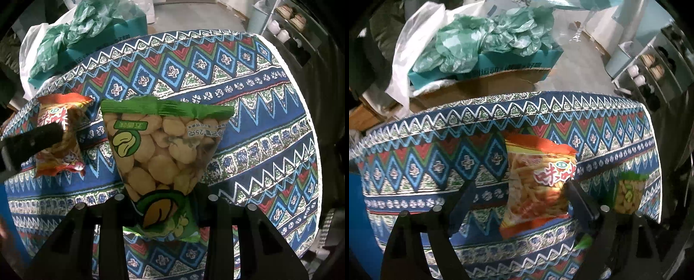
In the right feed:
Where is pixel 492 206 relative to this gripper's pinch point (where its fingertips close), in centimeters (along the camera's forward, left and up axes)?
(1.1, 3.3, -3.8)

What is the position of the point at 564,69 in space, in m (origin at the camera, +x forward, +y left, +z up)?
(0.730, -0.284, 0.490)

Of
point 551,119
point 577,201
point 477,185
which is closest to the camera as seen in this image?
point 577,201

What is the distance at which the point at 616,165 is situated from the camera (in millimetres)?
185

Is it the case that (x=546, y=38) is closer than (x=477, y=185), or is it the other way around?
(x=477, y=185)

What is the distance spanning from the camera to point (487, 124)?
0.14m

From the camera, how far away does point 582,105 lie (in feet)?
0.57

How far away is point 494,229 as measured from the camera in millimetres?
135

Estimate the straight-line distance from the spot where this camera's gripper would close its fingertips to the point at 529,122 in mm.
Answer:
66

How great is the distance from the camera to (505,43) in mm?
171

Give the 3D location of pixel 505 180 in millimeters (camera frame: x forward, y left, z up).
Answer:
(150, 18, -41)

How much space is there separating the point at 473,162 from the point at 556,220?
0.13 metres

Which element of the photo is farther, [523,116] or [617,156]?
[617,156]

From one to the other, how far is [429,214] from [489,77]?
10.64 inches

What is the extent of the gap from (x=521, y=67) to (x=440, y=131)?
0.752ft

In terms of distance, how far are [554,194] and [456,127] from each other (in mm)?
123

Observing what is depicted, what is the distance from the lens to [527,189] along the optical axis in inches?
4.33

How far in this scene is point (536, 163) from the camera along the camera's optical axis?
114 millimetres

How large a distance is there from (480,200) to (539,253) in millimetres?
112

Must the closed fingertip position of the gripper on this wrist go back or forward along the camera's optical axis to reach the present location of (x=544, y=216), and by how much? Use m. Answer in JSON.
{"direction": "back", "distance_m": 0.022}

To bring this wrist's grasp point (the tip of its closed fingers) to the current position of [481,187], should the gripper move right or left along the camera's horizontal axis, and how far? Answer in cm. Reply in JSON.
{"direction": "left", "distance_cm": 4.5}

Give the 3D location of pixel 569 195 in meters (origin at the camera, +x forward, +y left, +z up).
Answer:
(0.099, -0.040, -0.042)

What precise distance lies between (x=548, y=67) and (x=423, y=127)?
308 mm

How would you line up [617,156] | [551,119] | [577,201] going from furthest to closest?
1. [617,156]
2. [551,119]
3. [577,201]

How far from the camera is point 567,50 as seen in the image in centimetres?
82.0

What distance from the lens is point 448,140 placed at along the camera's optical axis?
13.5 cm

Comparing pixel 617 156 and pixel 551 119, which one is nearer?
pixel 551 119
